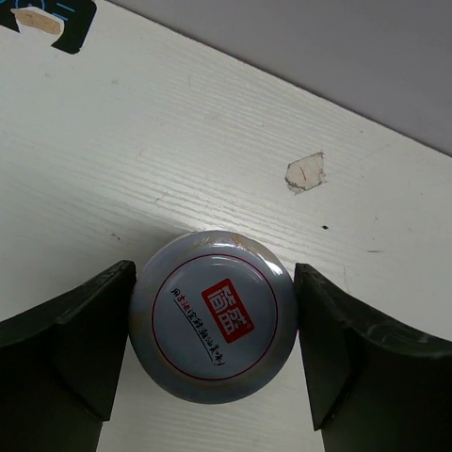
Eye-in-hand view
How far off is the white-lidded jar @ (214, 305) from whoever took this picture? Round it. 12 cm.
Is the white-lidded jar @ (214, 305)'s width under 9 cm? Yes.
